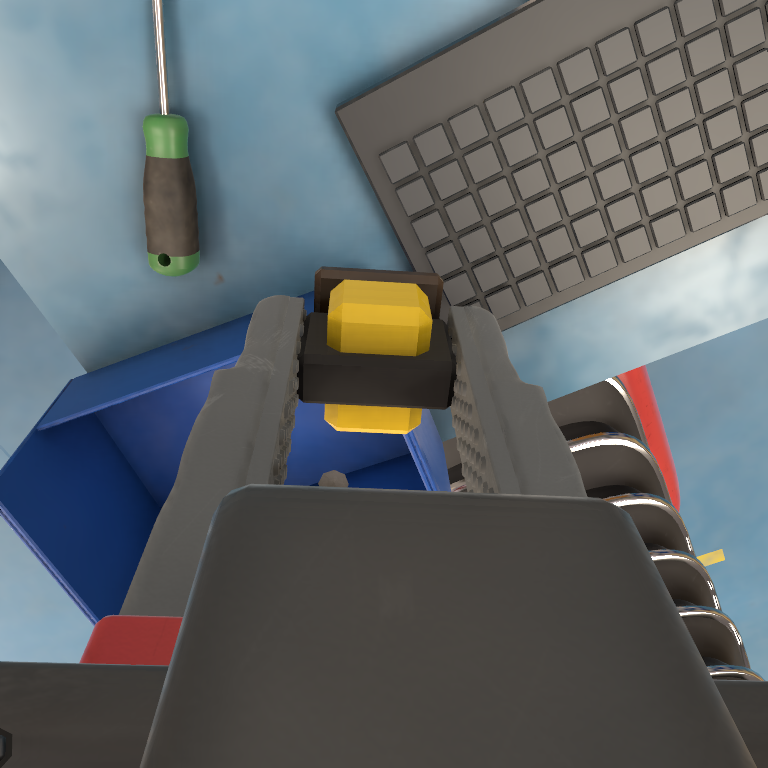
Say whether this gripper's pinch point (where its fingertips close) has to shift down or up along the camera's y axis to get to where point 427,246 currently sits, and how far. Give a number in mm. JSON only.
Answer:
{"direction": "up", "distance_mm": 61}

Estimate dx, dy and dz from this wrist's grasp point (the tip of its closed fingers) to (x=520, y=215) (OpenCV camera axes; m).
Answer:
(0.074, -0.076, 0.192)

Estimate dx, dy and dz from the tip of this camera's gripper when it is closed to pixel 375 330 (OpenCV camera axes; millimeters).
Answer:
(0, 2, -26)

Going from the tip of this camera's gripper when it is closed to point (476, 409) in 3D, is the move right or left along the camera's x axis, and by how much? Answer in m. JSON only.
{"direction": "right", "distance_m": 0.019}

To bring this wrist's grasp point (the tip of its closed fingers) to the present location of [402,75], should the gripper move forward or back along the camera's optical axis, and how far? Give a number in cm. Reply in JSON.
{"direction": "forward", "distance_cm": 16.1}

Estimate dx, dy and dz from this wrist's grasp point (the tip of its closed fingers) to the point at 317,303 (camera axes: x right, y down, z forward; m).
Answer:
(-0.013, -0.006, -0.007)

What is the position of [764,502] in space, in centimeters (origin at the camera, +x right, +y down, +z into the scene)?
(76.4, 23.8, 137.8)

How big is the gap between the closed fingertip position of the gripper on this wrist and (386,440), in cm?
28.3

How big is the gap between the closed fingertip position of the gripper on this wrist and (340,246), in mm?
228

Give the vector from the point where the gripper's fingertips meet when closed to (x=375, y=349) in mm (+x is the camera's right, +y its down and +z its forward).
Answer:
(0, 5, -24)

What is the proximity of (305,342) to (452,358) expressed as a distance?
3.2 cm

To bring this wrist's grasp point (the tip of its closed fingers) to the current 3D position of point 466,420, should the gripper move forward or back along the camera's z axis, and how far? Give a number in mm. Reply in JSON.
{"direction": "back", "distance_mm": 34}

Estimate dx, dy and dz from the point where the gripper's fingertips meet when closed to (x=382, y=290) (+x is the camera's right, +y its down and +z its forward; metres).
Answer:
(0.002, -0.008, -0.019)

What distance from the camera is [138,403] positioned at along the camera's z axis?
429mm

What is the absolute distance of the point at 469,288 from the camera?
380 mm

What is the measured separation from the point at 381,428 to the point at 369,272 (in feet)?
0.119

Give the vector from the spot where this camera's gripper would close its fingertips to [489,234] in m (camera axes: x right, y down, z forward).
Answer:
(0.058, -0.067, 0.198)

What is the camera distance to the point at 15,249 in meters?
0.382

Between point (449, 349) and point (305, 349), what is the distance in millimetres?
31

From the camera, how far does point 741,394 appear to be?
4.105 feet
